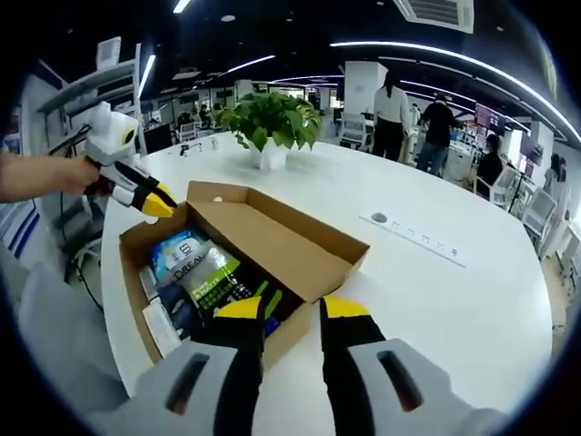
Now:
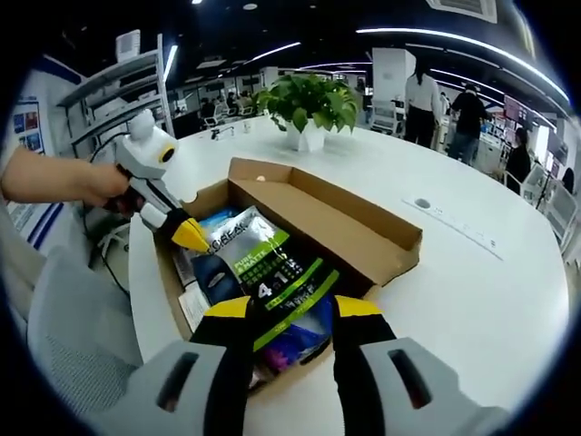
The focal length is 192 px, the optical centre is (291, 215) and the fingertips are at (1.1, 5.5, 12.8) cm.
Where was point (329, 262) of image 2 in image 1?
[274, 283]
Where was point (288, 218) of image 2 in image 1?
[239, 245]
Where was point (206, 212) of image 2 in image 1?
[168, 231]
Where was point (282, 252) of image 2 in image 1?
[233, 277]
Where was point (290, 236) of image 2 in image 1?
[240, 263]
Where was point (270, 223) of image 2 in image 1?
[223, 252]
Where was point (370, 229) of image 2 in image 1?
[320, 247]
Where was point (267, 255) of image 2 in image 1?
[220, 282]
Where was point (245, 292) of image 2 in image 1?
[201, 315]
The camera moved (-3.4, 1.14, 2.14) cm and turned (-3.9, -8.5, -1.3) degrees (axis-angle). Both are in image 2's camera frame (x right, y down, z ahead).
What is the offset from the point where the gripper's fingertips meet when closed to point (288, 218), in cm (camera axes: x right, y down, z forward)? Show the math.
In image 1: (239, 245)
Lens distortion: too large to triangulate
Estimated depth ~ 22.6 cm
Right of the camera = (x - centre x) * depth / focal length = (288 - 291) * 22.6 / 192 = -0.4 cm
Down from the camera = (y - centre y) * depth / focal length = (218 - 215) * 22.6 / 192 = 0.4 cm
From the fingertips = (right, down, depth) - fingertips = (-0.4, 0.4, 22.6) - (1.1, 5.5, 12.8) = (-1.5, -5.1, 9.8) cm
If I closed now, would that point be between the fingertips? no
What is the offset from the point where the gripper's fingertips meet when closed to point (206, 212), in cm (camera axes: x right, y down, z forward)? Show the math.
In image 1: (168, 231)
Lens distortion: too large to triangulate
Estimated depth ~ 31.8 cm
Right of the camera ~ -15.0 cm
Down from the camera ~ -0.5 cm
From the fingertips = (right, down, depth) - fingertips = (-15.0, -0.5, 31.8) - (1.1, 5.5, 12.8) = (-16.1, -6.0, 19.0) cm
If I closed now, would that point be between the fingertips? no
